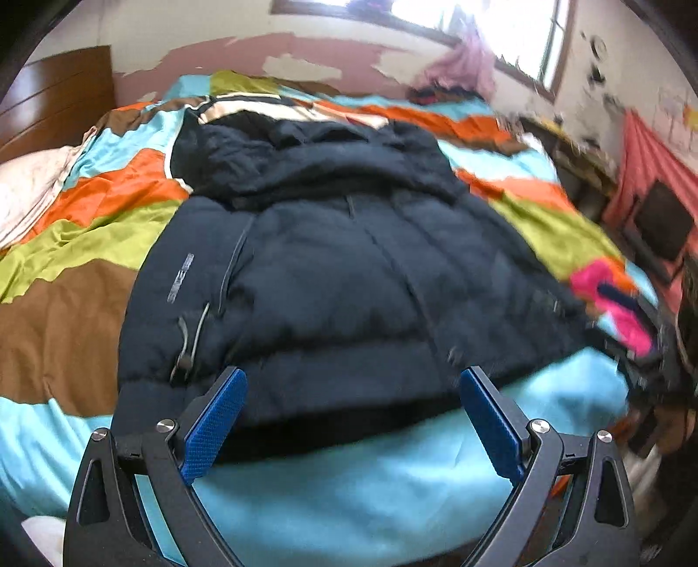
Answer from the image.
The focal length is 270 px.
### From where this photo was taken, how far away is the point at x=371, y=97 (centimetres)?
87.9 centimeters

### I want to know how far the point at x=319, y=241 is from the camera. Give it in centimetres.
20.4 centimeters

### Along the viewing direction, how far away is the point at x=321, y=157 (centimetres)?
33.8 centimeters

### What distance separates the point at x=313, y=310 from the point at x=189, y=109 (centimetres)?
69.0 centimeters

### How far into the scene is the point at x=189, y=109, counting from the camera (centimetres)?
46.4 centimeters

